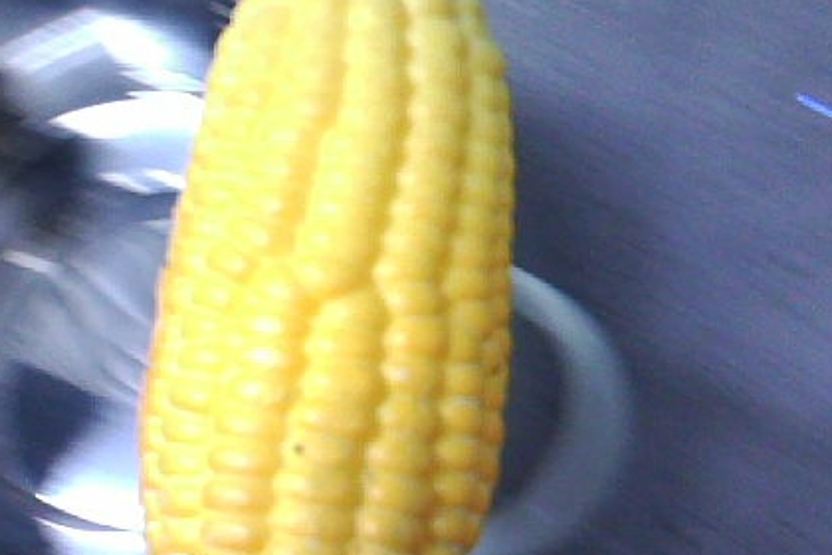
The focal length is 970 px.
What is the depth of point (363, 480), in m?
0.09
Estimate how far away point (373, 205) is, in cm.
9.6
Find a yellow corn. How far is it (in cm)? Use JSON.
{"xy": [327, 381], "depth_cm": 9.2}
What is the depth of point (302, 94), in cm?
9.9
